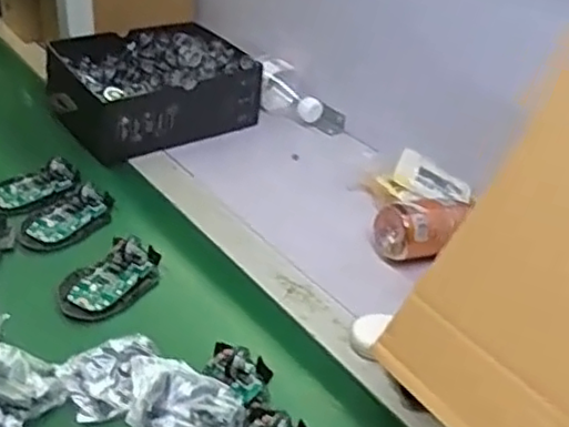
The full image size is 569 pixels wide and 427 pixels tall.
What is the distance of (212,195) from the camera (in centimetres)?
82.5

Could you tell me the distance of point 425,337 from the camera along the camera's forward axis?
1.434 feet

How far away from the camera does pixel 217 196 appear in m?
0.827

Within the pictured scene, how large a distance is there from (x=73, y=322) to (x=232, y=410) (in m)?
0.193

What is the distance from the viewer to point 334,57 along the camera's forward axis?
94.5 cm

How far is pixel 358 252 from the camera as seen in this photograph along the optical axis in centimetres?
79.0

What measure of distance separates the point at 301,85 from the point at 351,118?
0.299 ft

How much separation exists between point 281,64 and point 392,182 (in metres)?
0.266

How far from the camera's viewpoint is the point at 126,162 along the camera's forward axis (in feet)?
2.795

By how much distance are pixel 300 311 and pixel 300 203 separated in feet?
0.665

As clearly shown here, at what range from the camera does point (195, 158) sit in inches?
34.52

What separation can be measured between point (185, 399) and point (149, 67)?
534 mm

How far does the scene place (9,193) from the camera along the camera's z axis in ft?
2.517

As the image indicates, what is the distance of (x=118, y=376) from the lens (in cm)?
56.4

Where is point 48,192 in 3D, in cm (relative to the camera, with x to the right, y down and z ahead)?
(-27.3, -2.4, 77.8)

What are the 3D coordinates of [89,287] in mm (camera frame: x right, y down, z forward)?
(-188, 71, 651)

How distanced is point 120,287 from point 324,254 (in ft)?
0.771

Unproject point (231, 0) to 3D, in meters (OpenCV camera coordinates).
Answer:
(-0.088, -0.324, 1.082)
